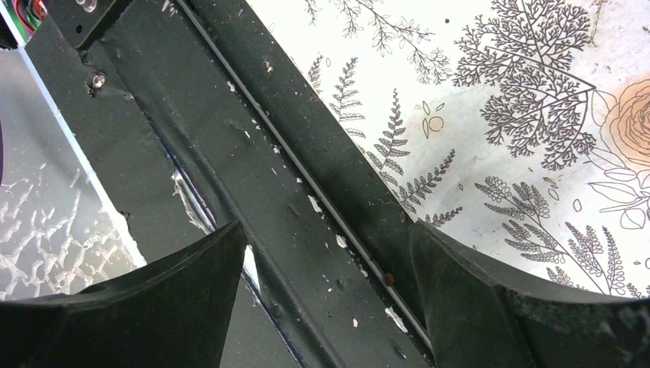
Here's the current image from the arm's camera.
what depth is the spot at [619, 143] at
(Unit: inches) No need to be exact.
Roughly 6 in.
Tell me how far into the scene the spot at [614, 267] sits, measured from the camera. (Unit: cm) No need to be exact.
Roughly 14 cm.
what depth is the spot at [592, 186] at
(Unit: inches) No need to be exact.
Roughly 6 in.
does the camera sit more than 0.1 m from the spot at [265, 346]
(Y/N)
Y.
